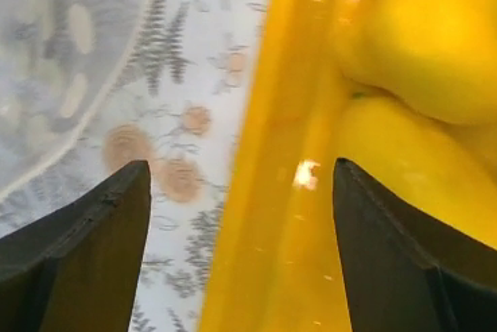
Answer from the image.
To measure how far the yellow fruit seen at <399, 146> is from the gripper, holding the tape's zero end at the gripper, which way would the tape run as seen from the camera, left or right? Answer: Right
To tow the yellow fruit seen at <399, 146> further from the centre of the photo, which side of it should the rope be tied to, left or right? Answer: Right
